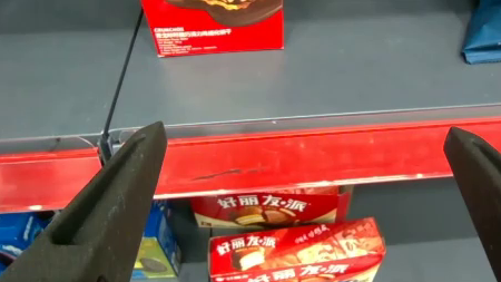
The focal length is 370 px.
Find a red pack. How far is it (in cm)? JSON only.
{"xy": [292, 262], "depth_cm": 48.9}
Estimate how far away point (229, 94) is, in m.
0.251
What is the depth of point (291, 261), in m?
0.490
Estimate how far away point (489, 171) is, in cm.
9.9
